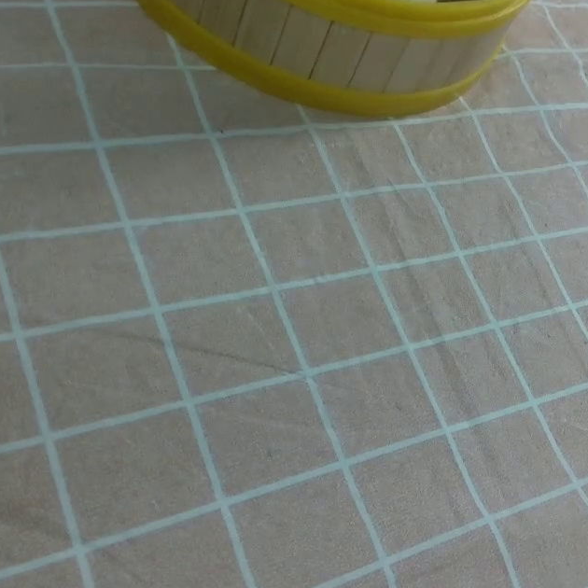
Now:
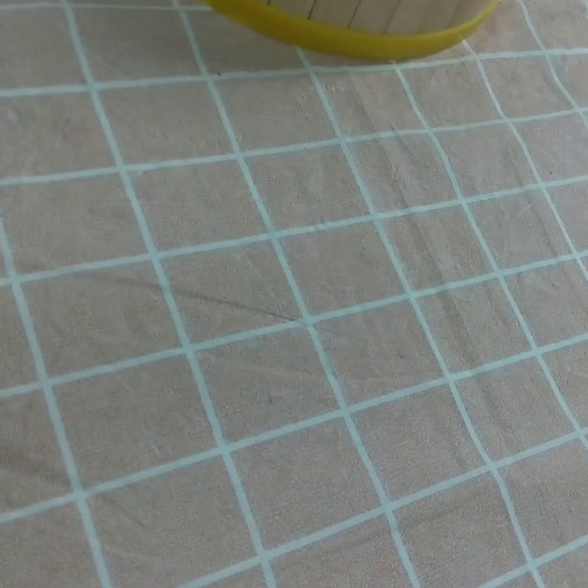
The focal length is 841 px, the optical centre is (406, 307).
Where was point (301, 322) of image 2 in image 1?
[301, 374]
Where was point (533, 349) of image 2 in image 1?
[530, 400]
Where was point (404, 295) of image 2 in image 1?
[402, 347]
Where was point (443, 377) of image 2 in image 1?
[441, 429]
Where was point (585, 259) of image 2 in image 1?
[580, 310]
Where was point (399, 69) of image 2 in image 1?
[397, 125]
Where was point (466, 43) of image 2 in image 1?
[462, 99]
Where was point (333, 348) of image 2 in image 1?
[332, 400]
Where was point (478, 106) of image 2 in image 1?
[474, 161]
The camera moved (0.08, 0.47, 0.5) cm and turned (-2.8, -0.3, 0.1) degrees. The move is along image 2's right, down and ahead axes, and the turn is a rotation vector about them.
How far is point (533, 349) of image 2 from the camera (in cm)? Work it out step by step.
Same point in image 1: (530, 400)
Lens distortion: small
Without the rotation = (530, 400) rotated by (2.8, 0.3, -0.1) degrees = (534, 358)
Shift in y = 358 - 349 = 9 px, too small to triangulate
Depth by eye: about 37.4 cm
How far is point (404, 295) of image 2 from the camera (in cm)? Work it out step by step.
Same point in image 1: (402, 347)
Lens distortion: small
Without the rotation = (402, 347) rotated by (2.8, 0.3, -0.1) degrees = (406, 306)
Shift in y = 306 - 295 = 11 px
Pixels from centre = 306 - 307 = -1 px
Depth = (focal length * move down - pixels from centre * move ahead) / shift = (841 * 0.47 - (-1) * 0.5) / 11 = (395.27 - (-0.5)) / 11 = 395.77 / 11 = 36.0 cm
